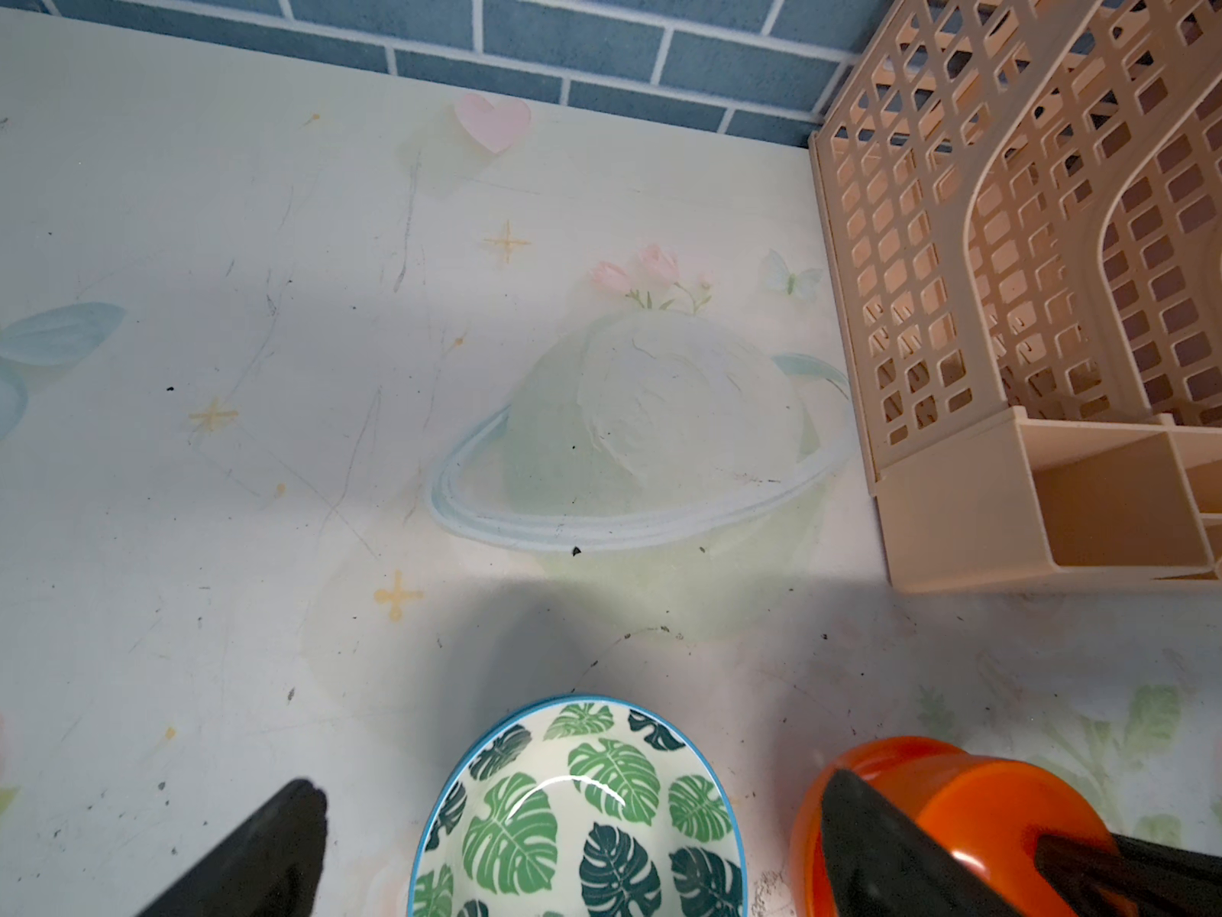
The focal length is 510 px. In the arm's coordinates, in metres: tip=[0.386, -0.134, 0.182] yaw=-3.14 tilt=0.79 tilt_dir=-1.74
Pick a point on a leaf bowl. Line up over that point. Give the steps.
Leaf bowl: pixel (583, 816)
Going straight down, the gripper lands at: (526, 715)
Offset right in the image: about 0.030 m
Offset up in the image: about -0.043 m
Image right, in the arm's axes = (cos(yaw), sin(yaw)) = (cos(-3.14), sin(-3.14)) = (-1.000, -0.002)
Image up, in the arm's axes = (-sin(yaw), cos(yaw)) = (0.002, -1.000)
Move = offset right * image right + offset up * image up = 0.030 * (-1.000, -0.002) + (-0.043) * (0.002, -1.000) = (-0.030, 0.043) m
Target = tip + move = (0.386, -0.134) + (-0.030, 0.043) = (0.356, -0.091) m
Distance to move = sqrt((-0.030)^2 + 0.043^2) = 0.052 m
Already lined up (within 0.02 m)? 0.052 >= 0.02, so no
